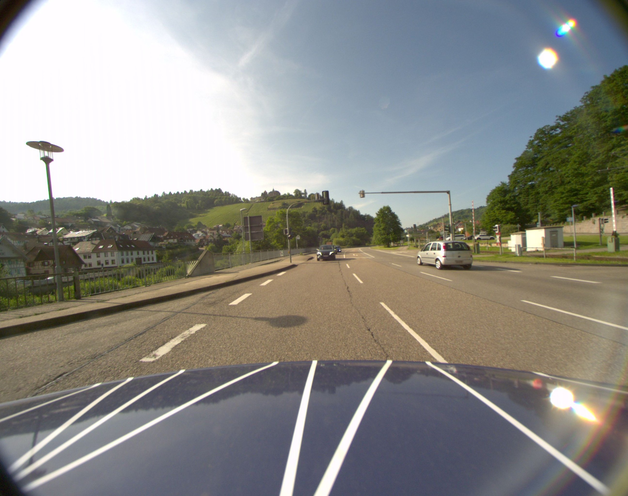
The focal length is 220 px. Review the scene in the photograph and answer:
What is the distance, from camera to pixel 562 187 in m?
52.3

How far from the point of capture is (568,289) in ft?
21.9

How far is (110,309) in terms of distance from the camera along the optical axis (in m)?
6.25

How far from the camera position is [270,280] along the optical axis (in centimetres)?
1129

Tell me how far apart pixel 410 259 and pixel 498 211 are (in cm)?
7588

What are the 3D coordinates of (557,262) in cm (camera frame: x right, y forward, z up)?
(1445, 1317, -72)

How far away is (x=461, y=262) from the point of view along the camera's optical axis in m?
10.7

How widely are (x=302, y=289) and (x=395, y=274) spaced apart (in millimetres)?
4728

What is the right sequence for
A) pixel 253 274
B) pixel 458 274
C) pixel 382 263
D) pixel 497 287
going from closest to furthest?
pixel 497 287
pixel 458 274
pixel 253 274
pixel 382 263

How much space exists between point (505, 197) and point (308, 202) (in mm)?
90035

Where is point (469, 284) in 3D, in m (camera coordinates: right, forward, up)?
(5.49, 7.85, -1.20)

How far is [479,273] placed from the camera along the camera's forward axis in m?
10.4

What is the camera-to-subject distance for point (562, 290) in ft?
21.6

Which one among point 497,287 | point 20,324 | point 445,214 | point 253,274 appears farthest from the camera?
point 445,214

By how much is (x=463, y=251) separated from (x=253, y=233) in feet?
56.0

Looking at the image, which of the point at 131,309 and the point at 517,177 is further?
the point at 517,177

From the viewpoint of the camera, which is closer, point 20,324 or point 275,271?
point 20,324

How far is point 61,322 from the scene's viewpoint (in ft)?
16.9

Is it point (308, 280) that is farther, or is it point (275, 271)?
point (275, 271)

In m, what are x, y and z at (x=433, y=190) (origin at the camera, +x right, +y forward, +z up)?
(10.23, 19.08, 5.16)

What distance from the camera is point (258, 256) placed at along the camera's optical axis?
874 inches

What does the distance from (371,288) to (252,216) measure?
16.4 metres

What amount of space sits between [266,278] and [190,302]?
15.9 ft
